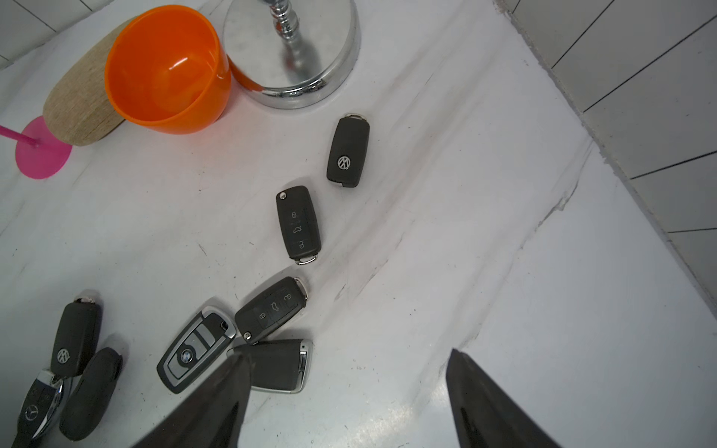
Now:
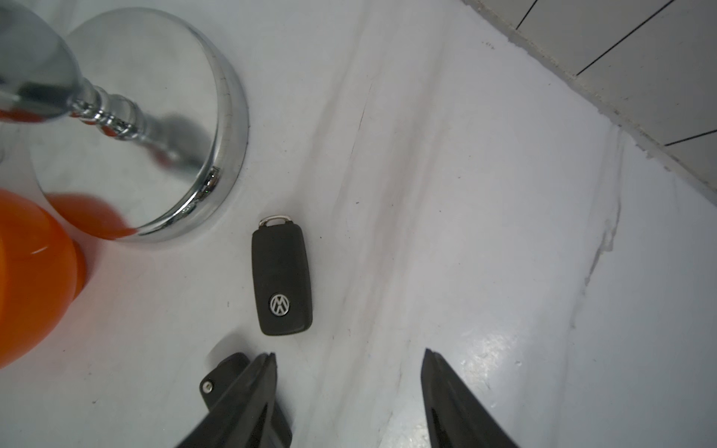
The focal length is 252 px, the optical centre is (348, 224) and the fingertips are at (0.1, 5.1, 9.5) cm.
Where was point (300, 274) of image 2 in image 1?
[362, 151]
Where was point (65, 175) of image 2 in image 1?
[242, 44]
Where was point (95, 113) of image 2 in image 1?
[280, 13]
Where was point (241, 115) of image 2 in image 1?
[354, 51]
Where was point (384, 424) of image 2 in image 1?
[380, 266]
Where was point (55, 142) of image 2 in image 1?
[243, 23]
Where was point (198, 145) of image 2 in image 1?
[313, 64]
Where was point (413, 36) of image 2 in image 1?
[479, 42]
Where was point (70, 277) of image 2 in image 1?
[221, 107]
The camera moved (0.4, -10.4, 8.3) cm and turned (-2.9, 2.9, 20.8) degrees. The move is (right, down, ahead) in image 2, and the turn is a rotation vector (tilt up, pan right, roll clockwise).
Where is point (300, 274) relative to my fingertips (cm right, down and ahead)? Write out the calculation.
In image 1: (362, 151)
Lens distortion: small, but non-square pixels can throw off triangulation
Depth ≈ 15.6 cm
Right of the camera ≈ -3.0 cm
Down from the camera ≈ 2.9 cm
From the fingertips = (right, down, depth) − fingertips = (-3.0, 2.9, 15.6) − (0.1, 5.1, 9.5) = (-3.1, -2.2, 6.1) cm
Is that point where the fingertips would close? no
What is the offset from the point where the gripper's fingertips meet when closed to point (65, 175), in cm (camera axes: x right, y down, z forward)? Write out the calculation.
In image 1: (242, 44)
Lens distortion: small, but non-square pixels can throw off triangulation
Depth ≈ 16.6 cm
Right of the camera ≈ -18.7 cm
Down from the camera ≈ -3.0 cm
From the fingertips = (right, down, depth) − fingertips = (-18.7, -3.0, 16.6) − (0.1, 5.1, 9.5) = (-18.8, -8.1, 7.1) cm
Is that point where the fingertips would close? no
